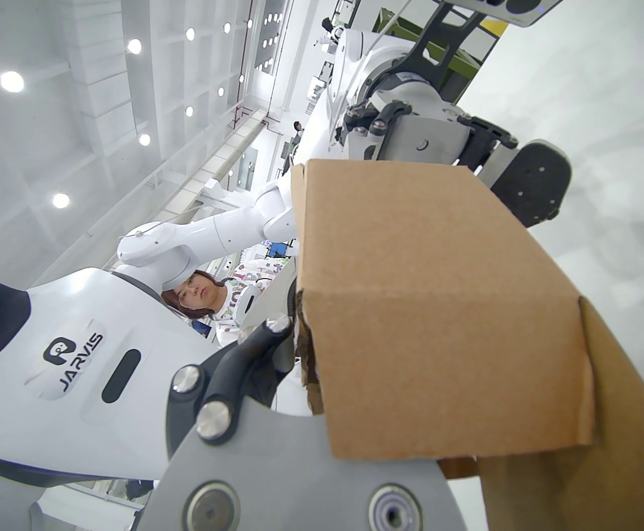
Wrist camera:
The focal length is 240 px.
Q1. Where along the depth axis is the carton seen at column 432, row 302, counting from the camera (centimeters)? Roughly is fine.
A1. 6 centimeters

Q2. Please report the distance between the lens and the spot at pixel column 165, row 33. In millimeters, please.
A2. 3382 millimeters

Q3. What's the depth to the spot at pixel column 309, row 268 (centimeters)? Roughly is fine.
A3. 7 centimeters

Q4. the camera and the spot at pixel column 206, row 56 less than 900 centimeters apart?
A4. yes

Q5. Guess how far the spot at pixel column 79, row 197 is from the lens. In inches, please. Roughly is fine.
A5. 133 inches

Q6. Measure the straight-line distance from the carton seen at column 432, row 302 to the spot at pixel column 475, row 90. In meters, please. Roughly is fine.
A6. 0.50 meters

